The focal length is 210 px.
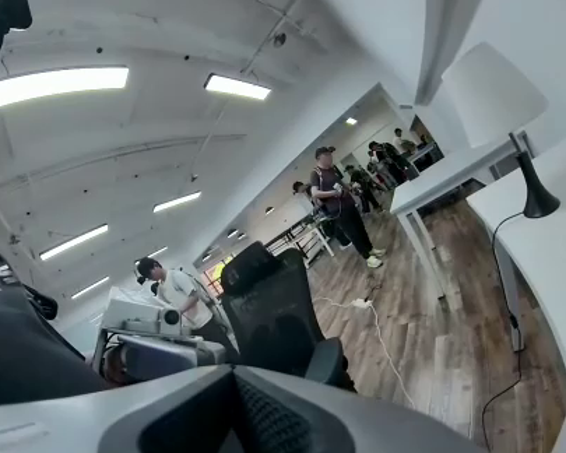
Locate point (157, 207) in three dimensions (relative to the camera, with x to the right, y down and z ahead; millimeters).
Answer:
(-2397, -438, 3644)

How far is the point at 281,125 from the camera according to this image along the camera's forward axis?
14.001 ft

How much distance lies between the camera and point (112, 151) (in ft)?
7.907

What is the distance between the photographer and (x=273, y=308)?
2.942 ft

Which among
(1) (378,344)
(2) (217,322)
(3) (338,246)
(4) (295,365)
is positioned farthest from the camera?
(3) (338,246)

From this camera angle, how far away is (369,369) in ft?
3.812

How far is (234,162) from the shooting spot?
4.982 m

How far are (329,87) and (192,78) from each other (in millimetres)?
2353

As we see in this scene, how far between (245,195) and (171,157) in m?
1.935

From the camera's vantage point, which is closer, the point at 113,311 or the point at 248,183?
the point at 113,311

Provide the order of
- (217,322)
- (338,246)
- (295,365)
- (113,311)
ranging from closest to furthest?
(113,311) < (295,365) < (217,322) < (338,246)

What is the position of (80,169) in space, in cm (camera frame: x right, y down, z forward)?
(-296.2, -101.6, 229.3)

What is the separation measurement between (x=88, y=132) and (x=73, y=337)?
16.869 ft

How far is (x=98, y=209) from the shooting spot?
3.238 m

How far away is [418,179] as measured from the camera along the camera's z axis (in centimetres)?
177.9

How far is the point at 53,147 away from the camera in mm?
1576

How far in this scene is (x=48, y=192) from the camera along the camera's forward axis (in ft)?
6.566

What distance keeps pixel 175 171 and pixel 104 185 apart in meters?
1.615

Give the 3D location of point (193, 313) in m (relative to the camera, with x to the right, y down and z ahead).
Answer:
(-0.752, 0.745, 1.588)

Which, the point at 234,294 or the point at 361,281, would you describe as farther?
the point at 361,281

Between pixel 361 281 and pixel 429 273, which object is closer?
pixel 429 273

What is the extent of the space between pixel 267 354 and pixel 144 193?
15.129ft

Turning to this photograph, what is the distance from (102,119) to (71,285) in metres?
4.810
